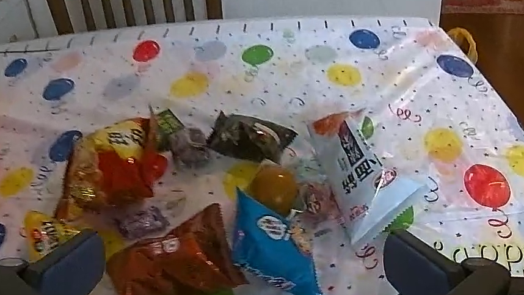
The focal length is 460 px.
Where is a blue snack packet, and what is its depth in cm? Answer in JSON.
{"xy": [264, 248], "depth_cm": 27.9}
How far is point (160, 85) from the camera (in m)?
0.537
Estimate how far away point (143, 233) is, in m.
0.353
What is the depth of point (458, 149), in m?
0.399
